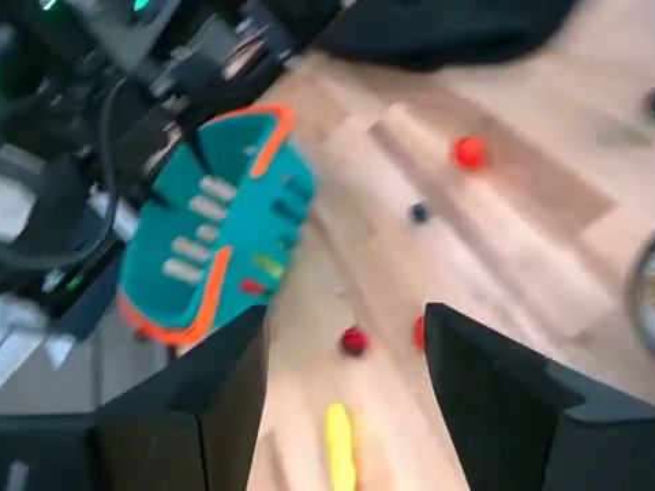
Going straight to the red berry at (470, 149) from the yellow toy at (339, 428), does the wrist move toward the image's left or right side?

Right

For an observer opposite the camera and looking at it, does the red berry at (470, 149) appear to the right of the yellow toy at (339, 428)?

No

